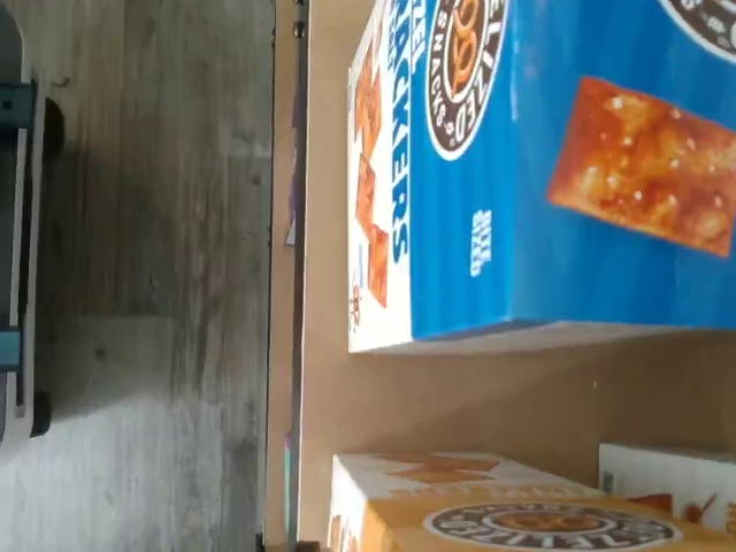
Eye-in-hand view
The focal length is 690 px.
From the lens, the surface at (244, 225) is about 104.4cm away.
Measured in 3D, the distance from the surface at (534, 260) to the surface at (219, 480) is 94.3cm.
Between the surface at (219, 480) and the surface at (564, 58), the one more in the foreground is the surface at (564, 58).
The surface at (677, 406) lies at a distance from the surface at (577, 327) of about 25.0cm.
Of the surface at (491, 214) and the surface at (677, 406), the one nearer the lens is the surface at (491, 214).
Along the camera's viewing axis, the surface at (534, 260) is 12.2cm out.
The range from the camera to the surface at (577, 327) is 13.4cm.
